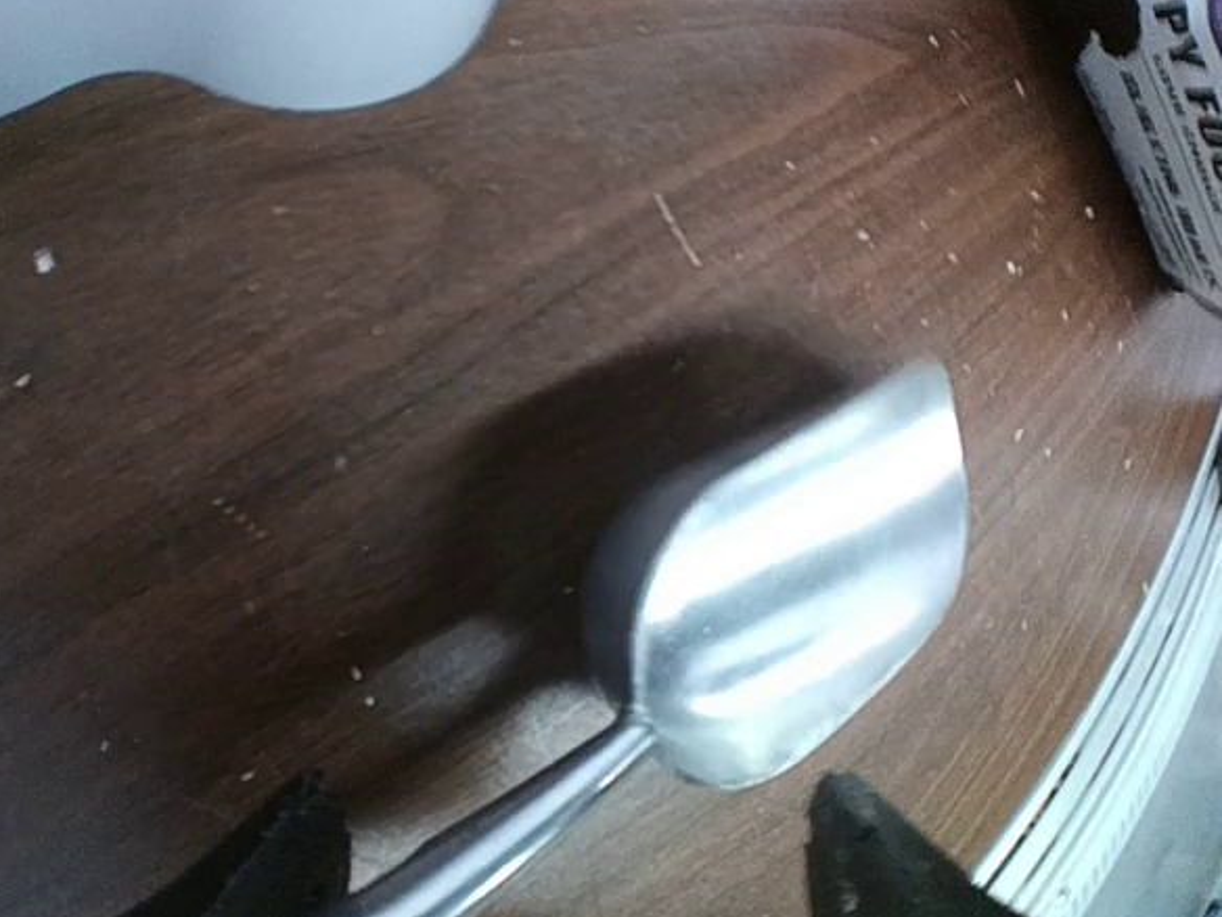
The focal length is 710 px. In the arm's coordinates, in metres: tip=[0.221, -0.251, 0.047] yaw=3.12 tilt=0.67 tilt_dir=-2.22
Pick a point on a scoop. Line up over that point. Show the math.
Scoop: pixel (773, 580)
Where the gripper would land: (492, 742)
Gap right in the picture ~ 0.035 m
Gap up in the picture ~ 0.034 m
Picture right, in the arm's axes = (cos(yaw), sin(yaw)) = (cos(3.12), sin(3.12)) = (-1.000, 0.022)
Picture up, in the arm's axes = (-sin(yaw), cos(yaw)) = (-0.022, -1.000)
Move = gap right * picture right + gap up * picture up = 0.035 * (-1.000, 0.022) + 0.034 * (-0.022, -1.000) = (-0.036, -0.033) m
Goal = tip + move = (0.221, -0.251) + (-0.036, -0.033) = (0.185, -0.284) m
Distance to move = sqrt((-0.036)**2 + (-0.033)**2) = 0.049 m
Lined up before the move (within 0.02 m)? 0.049 >= 0.02, so no
